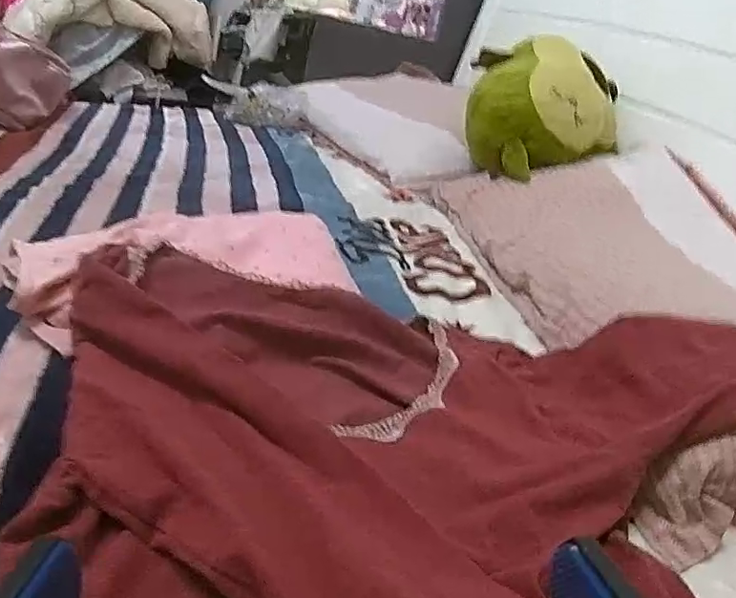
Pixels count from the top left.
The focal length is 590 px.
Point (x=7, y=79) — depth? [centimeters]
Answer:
roughly 80.0 centimetres
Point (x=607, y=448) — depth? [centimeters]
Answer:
roughly 32.2 centimetres
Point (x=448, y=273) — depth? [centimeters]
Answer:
roughly 63.1 centimetres
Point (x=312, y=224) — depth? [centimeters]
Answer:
roughly 53.1 centimetres
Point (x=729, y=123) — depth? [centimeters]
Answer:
roughly 78.1 centimetres
